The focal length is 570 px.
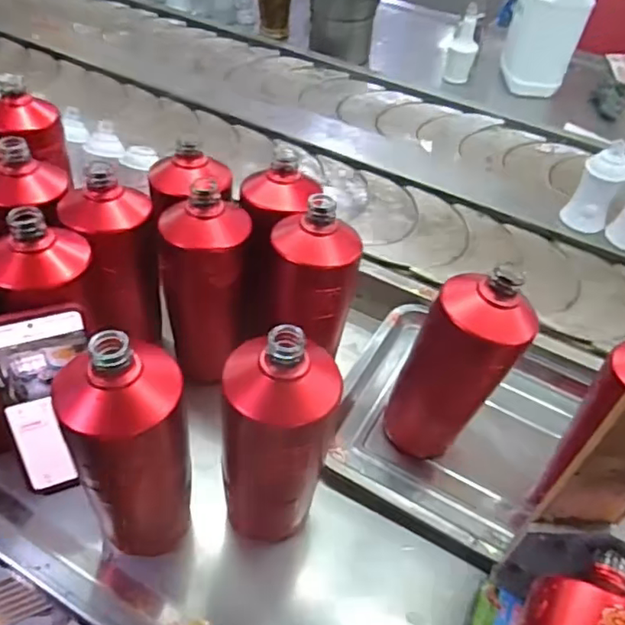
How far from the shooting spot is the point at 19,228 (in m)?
0.440

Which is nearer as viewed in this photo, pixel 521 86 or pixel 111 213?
pixel 111 213

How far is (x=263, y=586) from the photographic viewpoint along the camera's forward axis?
0.479m

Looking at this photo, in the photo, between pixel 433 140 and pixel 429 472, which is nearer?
pixel 429 472

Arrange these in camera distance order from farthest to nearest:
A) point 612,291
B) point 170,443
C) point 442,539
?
point 612,291 > point 442,539 > point 170,443

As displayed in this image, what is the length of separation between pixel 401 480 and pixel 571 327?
0.313 meters

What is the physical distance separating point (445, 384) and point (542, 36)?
2.983ft

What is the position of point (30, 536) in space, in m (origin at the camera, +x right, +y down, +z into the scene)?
(-0.241, 0.193, 0.479)

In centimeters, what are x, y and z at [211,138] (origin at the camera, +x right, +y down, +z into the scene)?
(-16.1, -27.5, 92.8)

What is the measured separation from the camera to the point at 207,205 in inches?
19.76

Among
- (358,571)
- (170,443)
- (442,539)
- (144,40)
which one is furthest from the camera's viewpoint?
(144,40)

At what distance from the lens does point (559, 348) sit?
2.177ft

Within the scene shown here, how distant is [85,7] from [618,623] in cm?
145.4

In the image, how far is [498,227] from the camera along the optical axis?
80.5cm

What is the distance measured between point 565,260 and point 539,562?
18.95 inches

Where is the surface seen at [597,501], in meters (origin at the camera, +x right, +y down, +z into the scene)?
(0.193, 0.129, 0.387)

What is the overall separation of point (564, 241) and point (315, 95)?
0.523m

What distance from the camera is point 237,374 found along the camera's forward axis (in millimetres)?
380

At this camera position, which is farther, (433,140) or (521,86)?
(521,86)

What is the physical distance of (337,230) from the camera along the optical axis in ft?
1.673

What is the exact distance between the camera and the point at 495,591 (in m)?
0.462

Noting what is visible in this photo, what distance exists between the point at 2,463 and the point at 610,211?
2.647 feet

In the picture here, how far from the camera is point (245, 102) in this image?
1.004 meters
